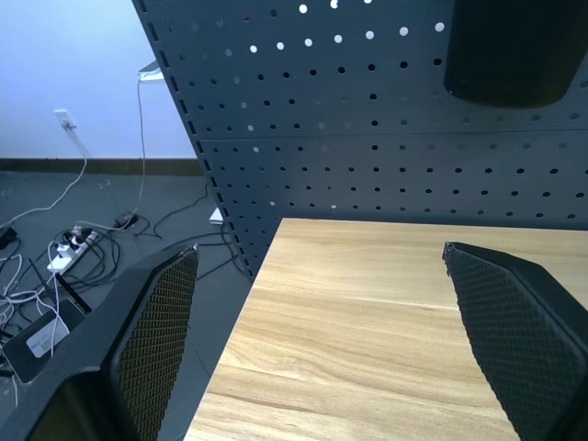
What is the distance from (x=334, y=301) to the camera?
32.2 centimetres

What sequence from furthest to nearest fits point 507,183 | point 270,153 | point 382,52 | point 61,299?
1. point 61,299
2. point 270,153
3. point 507,183
4. point 382,52

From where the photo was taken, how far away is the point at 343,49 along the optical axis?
27.2 centimetres

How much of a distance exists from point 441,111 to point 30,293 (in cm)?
173.8

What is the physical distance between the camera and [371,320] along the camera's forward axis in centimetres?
30.0

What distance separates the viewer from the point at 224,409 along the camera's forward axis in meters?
0.271

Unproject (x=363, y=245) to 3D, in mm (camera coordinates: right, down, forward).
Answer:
(69, 24, 364)

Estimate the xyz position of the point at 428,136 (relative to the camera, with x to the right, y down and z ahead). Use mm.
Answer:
(110, -70, 297)

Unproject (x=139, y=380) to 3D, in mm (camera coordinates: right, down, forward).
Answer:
(-28, 29, 66)

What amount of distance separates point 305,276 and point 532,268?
0.920 feet

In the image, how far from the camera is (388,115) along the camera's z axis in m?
0.296

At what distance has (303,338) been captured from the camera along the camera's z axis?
0.988 feet

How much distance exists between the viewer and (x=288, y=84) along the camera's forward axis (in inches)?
12.07

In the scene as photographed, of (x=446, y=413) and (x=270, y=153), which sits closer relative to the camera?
(x=446, y=413)

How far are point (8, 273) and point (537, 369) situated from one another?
2046 mm

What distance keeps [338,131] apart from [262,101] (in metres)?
0.074

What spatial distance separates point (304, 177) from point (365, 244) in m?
0.091

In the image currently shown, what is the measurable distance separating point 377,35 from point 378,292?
20.6 centimetres

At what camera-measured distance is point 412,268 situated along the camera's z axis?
0.330m

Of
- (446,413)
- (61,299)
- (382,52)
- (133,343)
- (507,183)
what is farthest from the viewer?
(61,299)

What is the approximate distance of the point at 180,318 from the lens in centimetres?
8.7

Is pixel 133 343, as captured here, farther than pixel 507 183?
No
